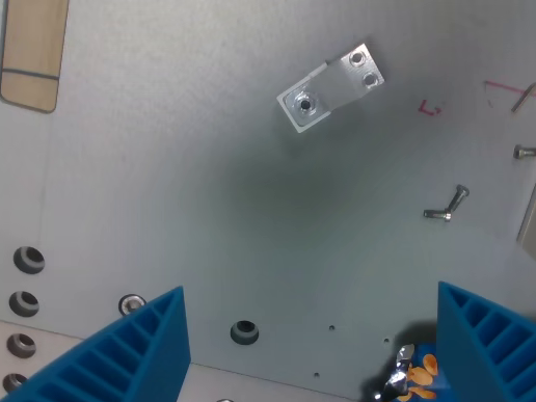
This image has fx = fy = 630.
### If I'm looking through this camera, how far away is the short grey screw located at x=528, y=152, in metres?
0.319

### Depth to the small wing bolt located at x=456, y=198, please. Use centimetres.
33.1

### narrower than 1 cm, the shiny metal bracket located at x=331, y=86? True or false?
false

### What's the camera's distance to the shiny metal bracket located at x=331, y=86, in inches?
11.5

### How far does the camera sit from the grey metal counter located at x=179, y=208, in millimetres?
330

